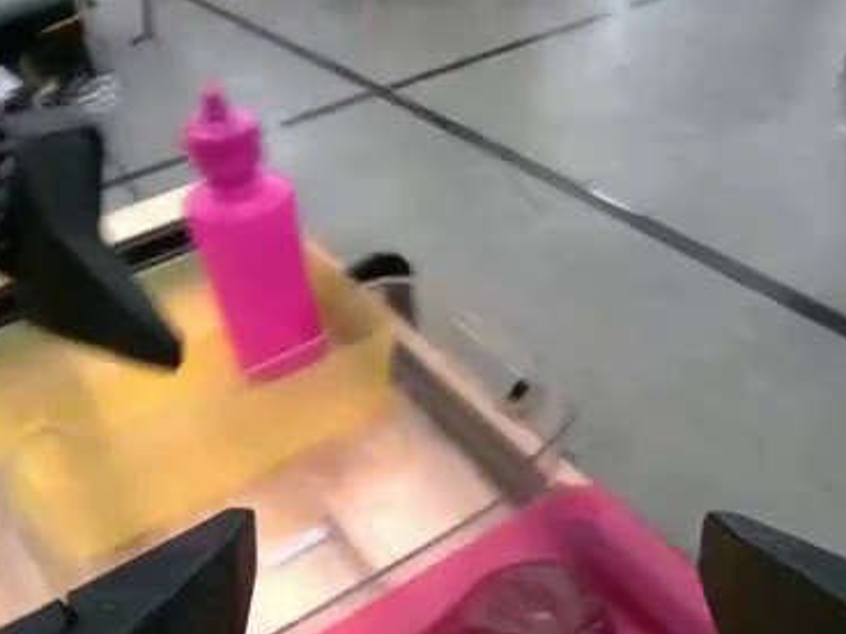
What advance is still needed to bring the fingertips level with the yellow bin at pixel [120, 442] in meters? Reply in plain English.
0.29 meters in the pointing direction.
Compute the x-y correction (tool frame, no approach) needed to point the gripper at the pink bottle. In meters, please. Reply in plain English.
Adjust 0.12 meters left and 0.01 meters up.
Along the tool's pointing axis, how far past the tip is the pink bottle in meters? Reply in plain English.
0.39 meters or so.
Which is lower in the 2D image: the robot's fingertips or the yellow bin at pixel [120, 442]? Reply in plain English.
The robot's fingertips are lower in the 2D image.
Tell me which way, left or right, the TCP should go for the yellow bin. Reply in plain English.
The answer is left.
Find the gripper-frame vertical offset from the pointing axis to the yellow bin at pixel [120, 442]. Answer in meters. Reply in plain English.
Shift 0.11 meters down.
